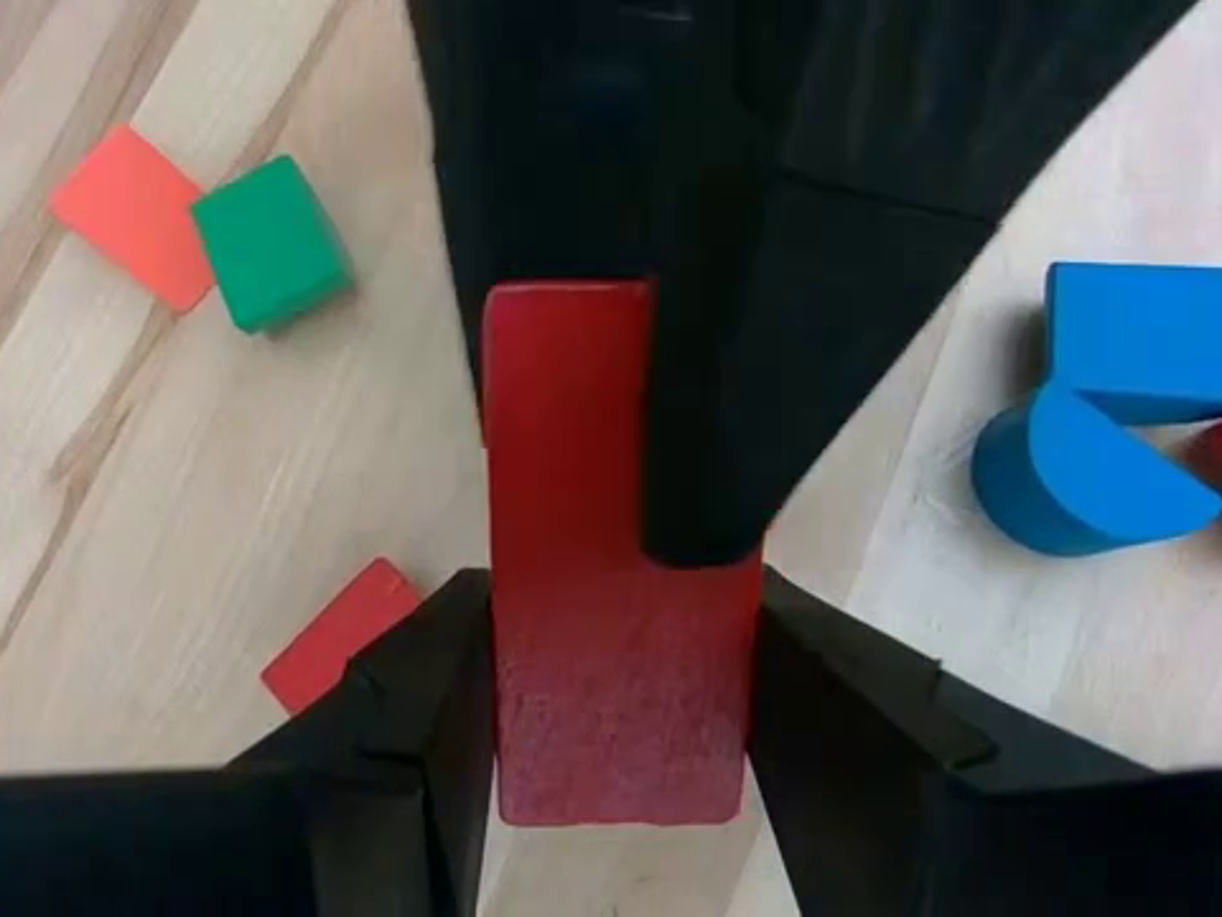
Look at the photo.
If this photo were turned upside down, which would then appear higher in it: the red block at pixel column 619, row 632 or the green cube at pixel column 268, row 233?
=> the red block
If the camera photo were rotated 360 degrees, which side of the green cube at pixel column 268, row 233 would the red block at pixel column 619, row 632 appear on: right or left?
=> right
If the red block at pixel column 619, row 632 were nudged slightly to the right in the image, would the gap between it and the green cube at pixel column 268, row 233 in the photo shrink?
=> no
